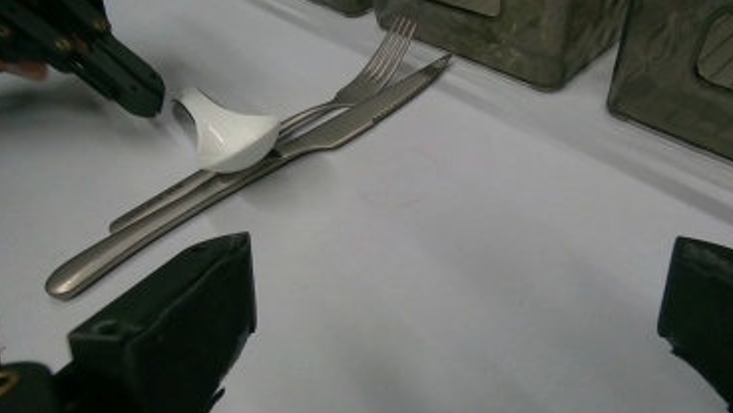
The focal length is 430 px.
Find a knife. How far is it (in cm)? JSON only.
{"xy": [94, 262], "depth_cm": 19.0}
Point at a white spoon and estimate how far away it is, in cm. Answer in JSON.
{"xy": [238, 136], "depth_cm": 20.7}
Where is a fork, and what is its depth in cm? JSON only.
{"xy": [375, 74], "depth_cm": 26.2}
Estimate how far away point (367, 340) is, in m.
0.154
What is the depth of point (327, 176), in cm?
21.3
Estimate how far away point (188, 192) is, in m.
0.213
